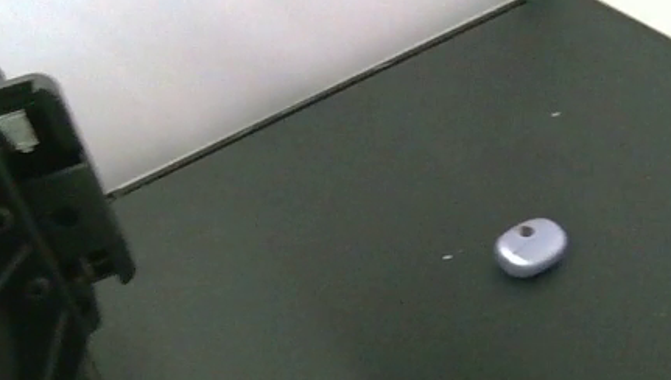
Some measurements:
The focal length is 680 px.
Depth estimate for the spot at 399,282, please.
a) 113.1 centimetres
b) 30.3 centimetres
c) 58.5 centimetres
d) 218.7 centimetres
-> c)
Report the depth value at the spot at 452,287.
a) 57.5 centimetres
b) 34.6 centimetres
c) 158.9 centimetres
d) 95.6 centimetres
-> a)
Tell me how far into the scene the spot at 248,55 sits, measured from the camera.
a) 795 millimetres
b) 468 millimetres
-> a)
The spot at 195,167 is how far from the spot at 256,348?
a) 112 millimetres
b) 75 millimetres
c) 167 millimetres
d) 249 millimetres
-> d)
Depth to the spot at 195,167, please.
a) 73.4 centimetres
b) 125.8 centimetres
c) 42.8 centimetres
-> a)
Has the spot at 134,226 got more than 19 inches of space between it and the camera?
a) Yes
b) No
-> a)
